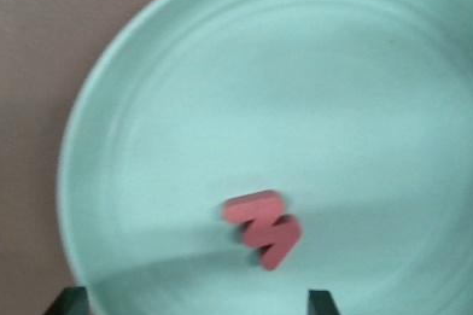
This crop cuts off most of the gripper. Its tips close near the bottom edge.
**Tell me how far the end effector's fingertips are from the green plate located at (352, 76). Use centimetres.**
Estimated at 10.5 centimetres.

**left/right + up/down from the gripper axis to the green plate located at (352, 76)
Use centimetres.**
Go 5.9 centimetres right and 8.1 centimetres up.

